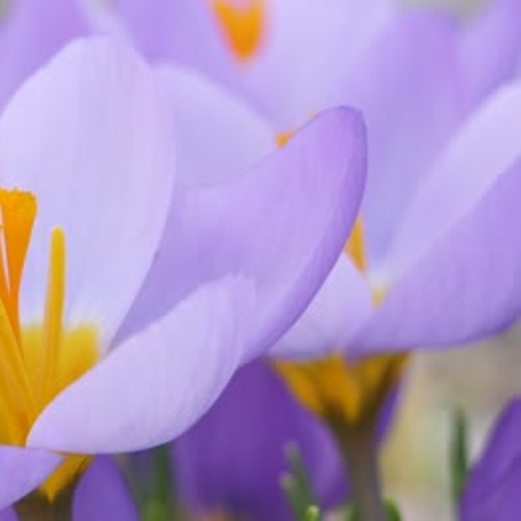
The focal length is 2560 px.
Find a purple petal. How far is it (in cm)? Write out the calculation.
Location: (91, 172)
Endpoints: (83, 42), (107, 338)
Apparent span = √((107 − 83)² + (338 − 42)²) = 297 px
True span ≈ 2.6 cm
Depth = focal length × true span / apparent span = 2560 × 2.6 / 297 = 22.4 cm
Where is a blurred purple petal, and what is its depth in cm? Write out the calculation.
Location: (265, 227)
Endpoints: (121, 334), (364, 147)
Apparent span = √((364 − 121)² + (334 − 147)²) = 307 px
True span ≈ 2.4 cm
Depth = focal length × true span / apparent span = 2560 × 2.4 / 307 = 20.0 cm
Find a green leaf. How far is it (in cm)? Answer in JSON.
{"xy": [458, 456], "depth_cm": 24.5}
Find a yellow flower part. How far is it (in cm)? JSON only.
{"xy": [2, 340], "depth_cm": 20.7}
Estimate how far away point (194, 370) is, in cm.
19.0
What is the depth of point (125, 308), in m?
0.213
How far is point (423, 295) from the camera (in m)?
0.211
